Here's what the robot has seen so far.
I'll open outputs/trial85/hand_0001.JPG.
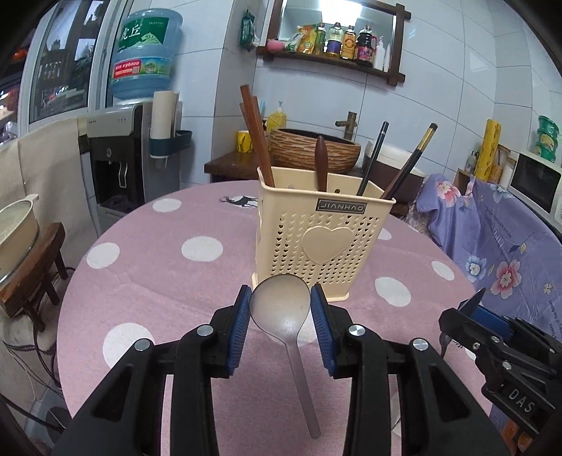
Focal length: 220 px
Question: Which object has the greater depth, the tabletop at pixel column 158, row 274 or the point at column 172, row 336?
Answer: The tabletop at pixel column 158, row 274

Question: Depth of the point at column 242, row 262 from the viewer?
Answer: 32 cm

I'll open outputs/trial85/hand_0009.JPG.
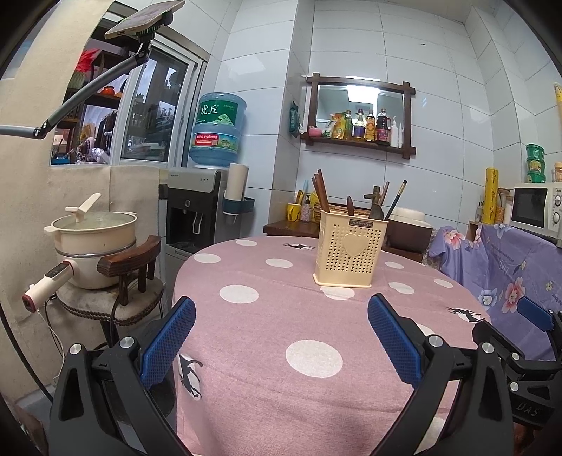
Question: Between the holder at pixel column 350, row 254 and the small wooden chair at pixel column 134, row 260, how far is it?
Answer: 48 cm

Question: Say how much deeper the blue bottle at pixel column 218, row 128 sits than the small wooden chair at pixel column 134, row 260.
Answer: 50 cm

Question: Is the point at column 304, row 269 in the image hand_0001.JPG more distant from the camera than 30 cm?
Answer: No

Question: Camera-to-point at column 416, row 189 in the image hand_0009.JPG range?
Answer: 119 cm

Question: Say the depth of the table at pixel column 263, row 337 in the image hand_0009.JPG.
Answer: 26 cm

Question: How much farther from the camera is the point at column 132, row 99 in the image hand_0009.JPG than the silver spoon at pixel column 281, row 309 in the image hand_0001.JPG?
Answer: 56 cm

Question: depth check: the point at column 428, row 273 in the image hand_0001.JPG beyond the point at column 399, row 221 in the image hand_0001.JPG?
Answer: No

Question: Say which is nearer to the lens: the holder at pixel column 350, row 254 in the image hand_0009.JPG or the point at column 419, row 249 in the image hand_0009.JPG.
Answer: The holder at pixel column 350, row 254 in the image hand_0009.JPG

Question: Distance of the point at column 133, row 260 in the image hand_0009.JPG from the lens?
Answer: 40 cm

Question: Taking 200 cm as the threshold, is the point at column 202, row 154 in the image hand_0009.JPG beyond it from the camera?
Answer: No

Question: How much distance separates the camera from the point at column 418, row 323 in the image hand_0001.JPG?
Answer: 25 cm

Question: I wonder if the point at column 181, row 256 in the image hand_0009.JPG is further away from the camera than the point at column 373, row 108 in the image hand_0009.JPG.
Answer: No

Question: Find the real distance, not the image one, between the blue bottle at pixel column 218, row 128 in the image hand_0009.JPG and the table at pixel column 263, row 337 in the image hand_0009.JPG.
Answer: 96 cm

